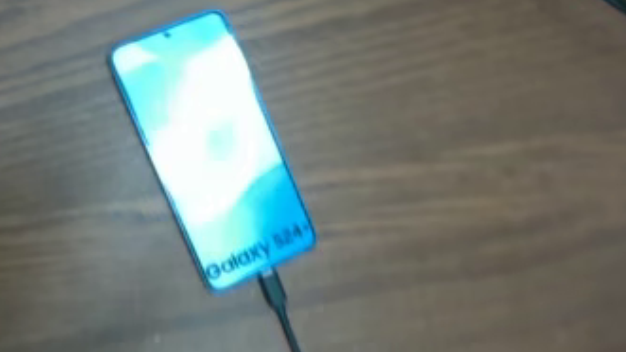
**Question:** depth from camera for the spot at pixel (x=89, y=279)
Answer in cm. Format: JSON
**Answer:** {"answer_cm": 34.5}

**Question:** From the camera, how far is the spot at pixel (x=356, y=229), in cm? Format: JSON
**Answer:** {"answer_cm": 40.6}

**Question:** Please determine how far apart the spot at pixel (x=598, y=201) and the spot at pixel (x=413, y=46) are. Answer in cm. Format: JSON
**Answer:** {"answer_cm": 18.3}

